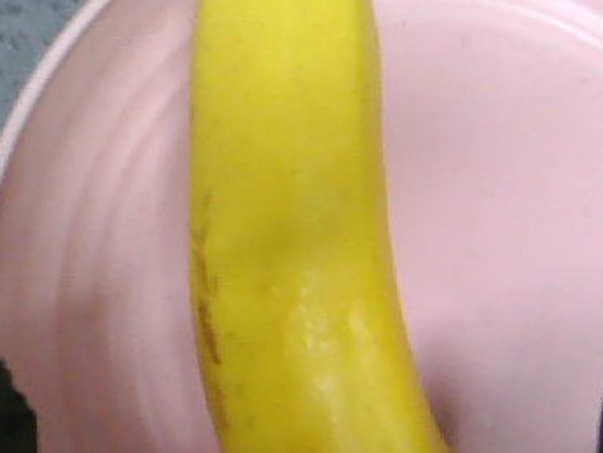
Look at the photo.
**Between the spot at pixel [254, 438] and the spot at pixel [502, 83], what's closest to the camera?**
spot at pixel [254, 438]

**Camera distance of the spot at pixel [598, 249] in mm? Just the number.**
197

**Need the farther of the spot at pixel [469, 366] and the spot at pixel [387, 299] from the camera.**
spot at pixel [469, 366]

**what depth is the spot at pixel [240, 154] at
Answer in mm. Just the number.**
151

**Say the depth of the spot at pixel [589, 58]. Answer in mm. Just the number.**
203

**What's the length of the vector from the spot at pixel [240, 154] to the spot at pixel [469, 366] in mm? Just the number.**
75

